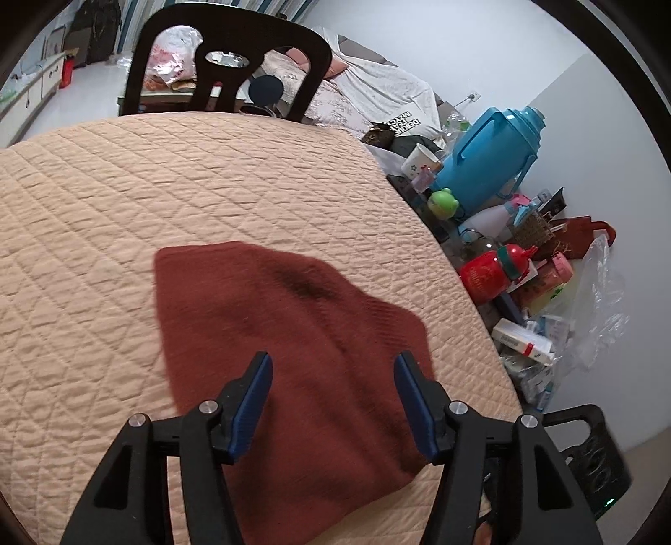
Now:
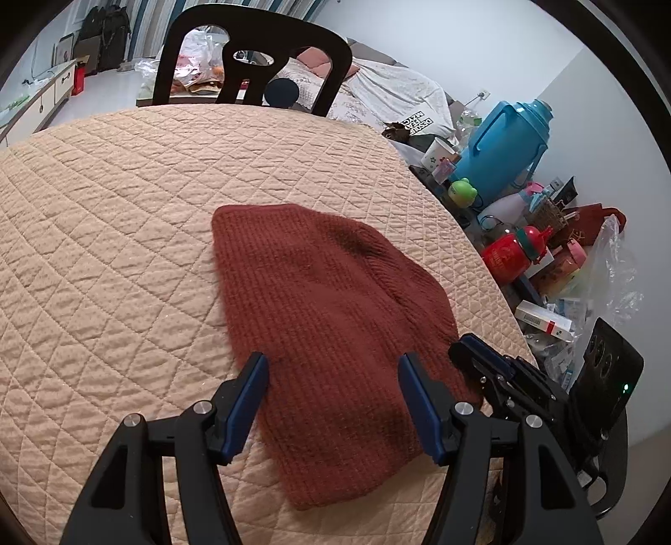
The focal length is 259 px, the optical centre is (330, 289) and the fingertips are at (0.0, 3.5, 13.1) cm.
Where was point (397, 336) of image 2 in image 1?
[339, 394]
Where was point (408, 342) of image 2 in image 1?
[354, 398]
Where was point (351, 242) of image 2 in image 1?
[298, 284]
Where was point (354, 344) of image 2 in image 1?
[289, 408]
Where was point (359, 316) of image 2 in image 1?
[297, 374]
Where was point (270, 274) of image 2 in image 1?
[205, 333]
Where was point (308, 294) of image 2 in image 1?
[242, 351]
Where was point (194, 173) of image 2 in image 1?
[146, 200]
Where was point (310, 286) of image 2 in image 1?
[245, 342]
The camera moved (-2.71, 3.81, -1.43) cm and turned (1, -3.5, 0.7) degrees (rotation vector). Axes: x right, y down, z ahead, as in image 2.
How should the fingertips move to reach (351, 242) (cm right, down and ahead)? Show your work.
In image 1: (298, 284)
Lens distortion: small
Corrected for the turn = (298, 284) rotated by (-1, 3.5, -0.7) degrees = (314, 289)
Shift in y = 289 − 242 = 47 px
Pixels from centre = 289 − 289 = 0 px
Depth = (focal length × move down − pixels from centre × move ahead) ÷ shift = (259 × 3.81 − 0 × (-1.43)) ÷ 47 = (986.79 − 0) ÷ 47 = 986.79 ÷ 47 = 21.0 cm
Right of the camera = (x − centre x) × depth ÷ focal length = (351 − 330) × 21.0 ÷ 259 = 1.7 cm
Down from the camera = (y − centre y) × depth ÷ focal length = (242 − 289) × 21.0 ÷ 259 = -3.8 cm
Offset = (right, down, depth) − fingertips = (1.7, -3.8, 21.0) − (0.0, 3.5, 13.1) = (1.7, -7.3, 7.9) cm
Between the fingers? no
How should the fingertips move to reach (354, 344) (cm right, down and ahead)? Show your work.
In image 1: (289, 408)
Lens distortion: too large to triangulate
Estimated depth ≈ 14.4 cm
Right of the camera = (x − centre x) × depth ÷ focal length = (354 − 330) × 14.4 ÷ 259 = 1.3 cm
Down from the camera = (y − centre y) × depth ÷ focal length = (344 − 289) × 14.4 ÷ 259 = 3.1 cm
Offset = (right, down, depth) − fingertips = (1.3, 3.1, 14.4) − (0.0, 3.5, 13.1) = (1.3, -0.4, 1.3) cm
Between the fingers? maybe
